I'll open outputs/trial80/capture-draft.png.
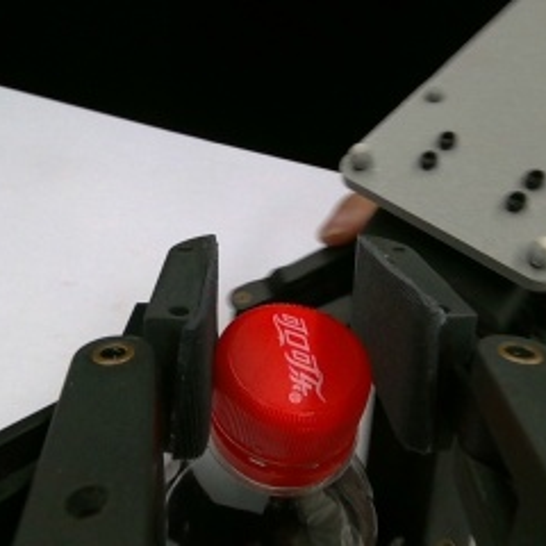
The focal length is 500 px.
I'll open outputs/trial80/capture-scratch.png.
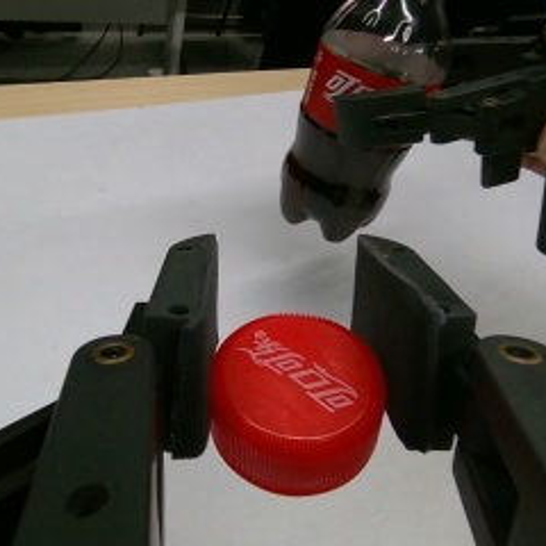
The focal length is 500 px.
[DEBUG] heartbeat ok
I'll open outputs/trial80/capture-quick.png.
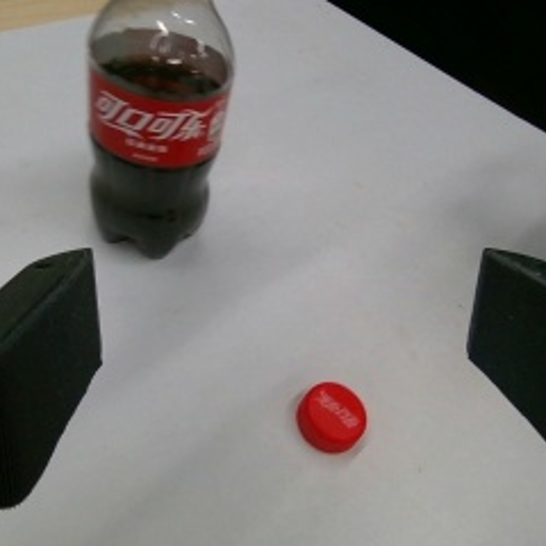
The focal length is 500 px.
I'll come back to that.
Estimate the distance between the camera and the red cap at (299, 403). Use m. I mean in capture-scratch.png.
0.080m.
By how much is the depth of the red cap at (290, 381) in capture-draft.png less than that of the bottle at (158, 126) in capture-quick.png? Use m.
0.105m.
